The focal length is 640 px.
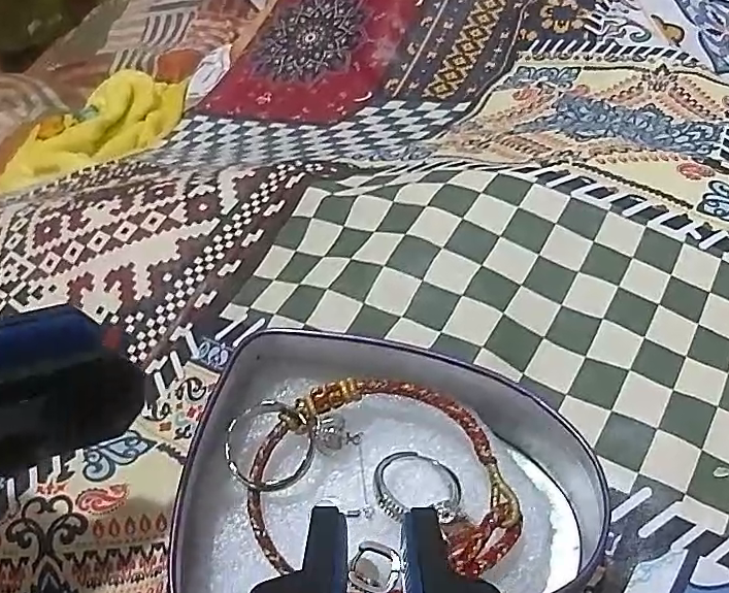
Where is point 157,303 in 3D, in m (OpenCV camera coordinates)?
(-0.084, 0.002, 0.251)

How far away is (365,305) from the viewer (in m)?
0.214

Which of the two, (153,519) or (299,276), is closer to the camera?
(153,519)

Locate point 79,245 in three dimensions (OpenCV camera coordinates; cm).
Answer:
(-13.1, -2.6, 27.4)

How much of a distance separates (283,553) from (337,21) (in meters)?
0.496

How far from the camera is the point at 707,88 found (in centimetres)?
35.8

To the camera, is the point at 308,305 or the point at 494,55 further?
the point at 494,55

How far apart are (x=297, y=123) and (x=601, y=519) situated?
404 millimetres

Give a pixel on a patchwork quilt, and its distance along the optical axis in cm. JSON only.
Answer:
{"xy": [538, 267], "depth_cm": 21.2}

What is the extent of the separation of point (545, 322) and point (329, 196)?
10.3 centimetres

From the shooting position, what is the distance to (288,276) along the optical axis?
9.42 inches

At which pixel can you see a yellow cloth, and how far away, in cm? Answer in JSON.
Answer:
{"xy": [114, 113], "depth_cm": 56.8}

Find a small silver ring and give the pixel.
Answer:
(371, 568)

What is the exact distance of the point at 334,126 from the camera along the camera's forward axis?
44.8 centimetres

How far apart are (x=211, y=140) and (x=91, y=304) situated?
25.8 centimetres

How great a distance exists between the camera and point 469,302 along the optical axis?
8.03 inches

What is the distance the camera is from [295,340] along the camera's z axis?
162mm

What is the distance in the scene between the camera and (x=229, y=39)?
2.997 feet

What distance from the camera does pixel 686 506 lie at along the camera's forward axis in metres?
0.151

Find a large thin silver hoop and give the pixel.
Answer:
[262, 457]

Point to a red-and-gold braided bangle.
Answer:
(477, 432)

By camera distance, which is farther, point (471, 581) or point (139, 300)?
point (139, 300)
